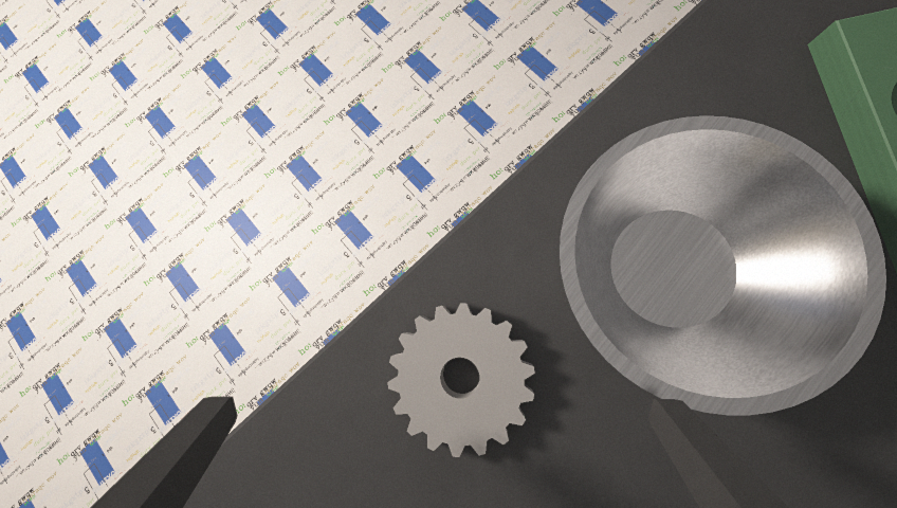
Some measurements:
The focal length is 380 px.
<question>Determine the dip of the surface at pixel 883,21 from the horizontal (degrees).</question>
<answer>0</answer>
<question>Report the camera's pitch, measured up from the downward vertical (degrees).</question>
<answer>12</answer>
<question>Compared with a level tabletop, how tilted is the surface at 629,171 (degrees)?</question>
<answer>56</answer>
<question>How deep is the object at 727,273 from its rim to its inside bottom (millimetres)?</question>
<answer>25</answer>
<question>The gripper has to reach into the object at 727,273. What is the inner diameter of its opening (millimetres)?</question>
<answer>75</answer>
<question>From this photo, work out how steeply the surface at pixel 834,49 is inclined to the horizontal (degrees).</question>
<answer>90</answer>
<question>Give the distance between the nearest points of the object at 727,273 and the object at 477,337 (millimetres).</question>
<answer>23</answer>
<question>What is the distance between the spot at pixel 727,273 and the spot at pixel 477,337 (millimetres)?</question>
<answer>86</answer>
